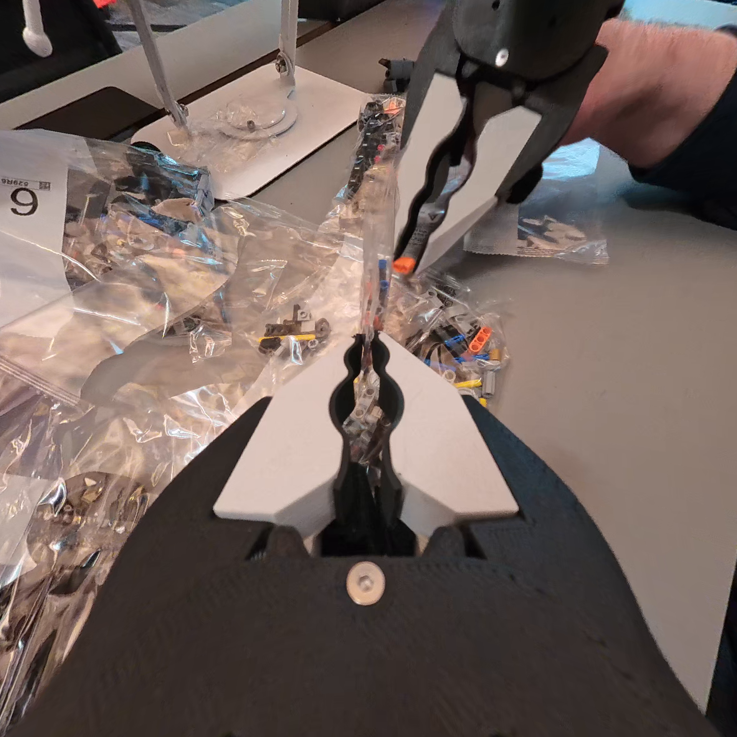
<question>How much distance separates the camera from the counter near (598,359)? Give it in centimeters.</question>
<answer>roughly 20.9 cm</answer>
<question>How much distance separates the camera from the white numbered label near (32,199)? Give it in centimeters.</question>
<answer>roughly 19.7 cm</answer>
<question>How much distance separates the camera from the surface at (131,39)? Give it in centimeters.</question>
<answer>roughly 202.8 cm</answer>
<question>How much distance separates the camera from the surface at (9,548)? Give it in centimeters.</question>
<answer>roughly 14.7 cm</answer>
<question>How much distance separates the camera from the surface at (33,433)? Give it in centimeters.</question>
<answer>roughly 17.7 cm</answer>
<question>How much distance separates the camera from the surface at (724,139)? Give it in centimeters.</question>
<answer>roughly 21.2 cm</answer>
